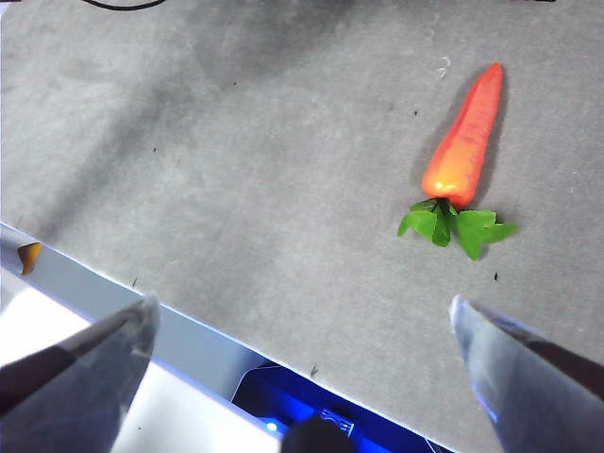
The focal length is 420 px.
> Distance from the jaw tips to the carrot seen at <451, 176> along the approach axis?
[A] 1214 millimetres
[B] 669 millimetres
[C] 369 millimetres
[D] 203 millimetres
[D] 203 millimetres
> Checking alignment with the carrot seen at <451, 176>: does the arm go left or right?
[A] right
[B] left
[A] right
